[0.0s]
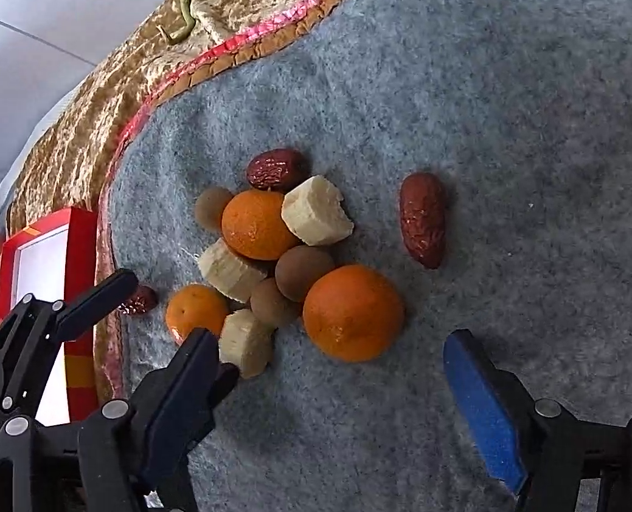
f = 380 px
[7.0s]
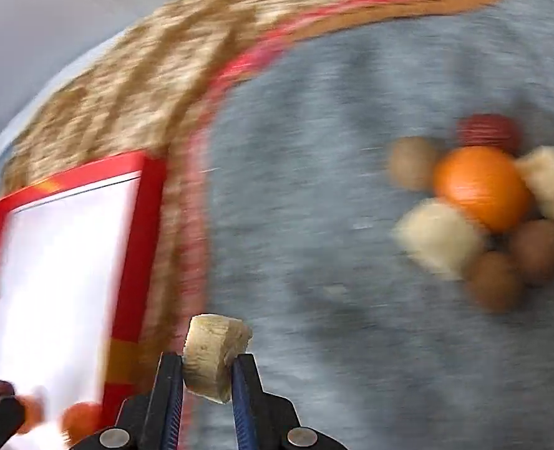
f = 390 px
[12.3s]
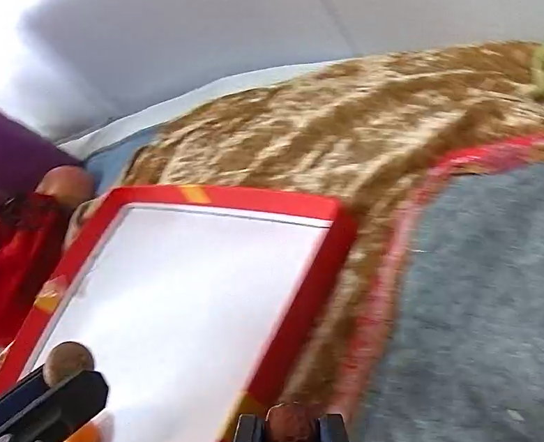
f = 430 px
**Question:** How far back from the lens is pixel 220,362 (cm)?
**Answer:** 23.8 cm

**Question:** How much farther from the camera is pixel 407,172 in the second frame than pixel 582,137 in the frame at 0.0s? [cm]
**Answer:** 4.5 cm

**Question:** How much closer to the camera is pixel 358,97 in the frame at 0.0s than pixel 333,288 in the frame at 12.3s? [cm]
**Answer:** 8.5 cm

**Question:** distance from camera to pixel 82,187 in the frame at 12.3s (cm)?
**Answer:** 51.0 cm

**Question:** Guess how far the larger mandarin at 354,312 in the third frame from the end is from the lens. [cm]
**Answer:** 12.2 cm

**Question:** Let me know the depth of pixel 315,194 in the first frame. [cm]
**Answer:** 14.2 cm

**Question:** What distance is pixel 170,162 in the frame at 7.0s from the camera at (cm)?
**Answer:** 23.6 cm

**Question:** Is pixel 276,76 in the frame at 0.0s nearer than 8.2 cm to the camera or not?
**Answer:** no

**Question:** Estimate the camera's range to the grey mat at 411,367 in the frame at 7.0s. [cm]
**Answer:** 13.5 cm

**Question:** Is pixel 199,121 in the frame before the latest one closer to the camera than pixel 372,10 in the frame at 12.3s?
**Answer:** yes

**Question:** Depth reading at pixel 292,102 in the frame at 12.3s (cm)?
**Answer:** 36.2 cm

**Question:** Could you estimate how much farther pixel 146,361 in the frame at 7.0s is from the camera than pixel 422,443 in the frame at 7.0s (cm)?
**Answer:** 8.1 cm

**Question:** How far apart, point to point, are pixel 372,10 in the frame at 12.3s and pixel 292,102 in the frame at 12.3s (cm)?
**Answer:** 10.8 cm

